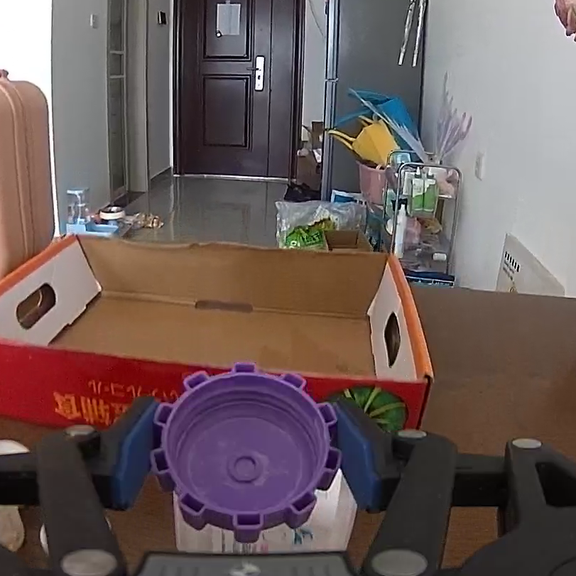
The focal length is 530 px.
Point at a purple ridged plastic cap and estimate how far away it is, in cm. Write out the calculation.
Pixel: (243, 452)
Edge pixels: (154, 429), (334, 475)
Span in the image = √((334 - 154)² + (475 - 429)²) = 186 px
Physical span ≈ 4.6 cm
Distance from the camera = focal length × physical span / span in the image = 530 × 4.6 / 186 = 13.1 cm
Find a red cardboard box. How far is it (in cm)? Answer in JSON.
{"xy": [101, 324], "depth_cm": 49.7}
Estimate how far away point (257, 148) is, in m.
4.667
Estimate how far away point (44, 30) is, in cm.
241.5
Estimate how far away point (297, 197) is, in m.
3.828
